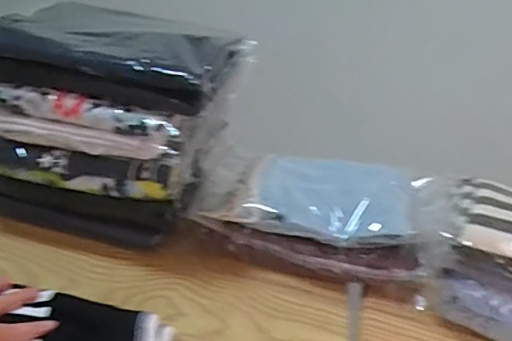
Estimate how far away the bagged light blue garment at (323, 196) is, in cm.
57.1
